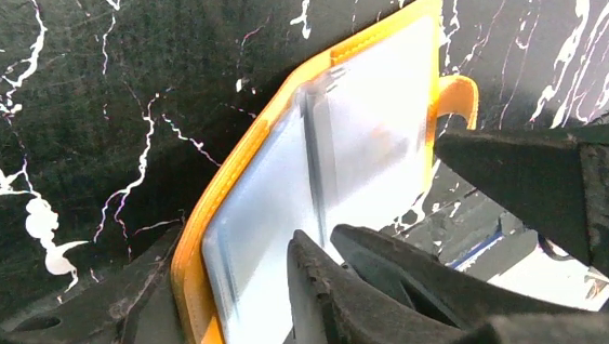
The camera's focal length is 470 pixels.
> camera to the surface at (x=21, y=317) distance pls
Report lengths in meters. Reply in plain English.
The range from the camera to the surface at (x=21, y=317) is 0.129 m.
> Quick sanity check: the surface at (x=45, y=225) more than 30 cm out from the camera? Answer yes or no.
no
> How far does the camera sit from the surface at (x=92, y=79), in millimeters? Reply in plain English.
Relative to the camera, the surface at (x=92, y=79) sits at a depth of 113 mm.
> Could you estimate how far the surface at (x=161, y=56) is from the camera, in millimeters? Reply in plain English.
The camera is separated from the surface at (x=161, y=56) by 124 mm.
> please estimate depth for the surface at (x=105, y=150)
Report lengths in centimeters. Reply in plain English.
Relative to the camera, the surface at (x=105, y=150) sits at a depth of 12.5 cm.
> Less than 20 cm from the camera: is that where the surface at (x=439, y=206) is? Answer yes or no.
no
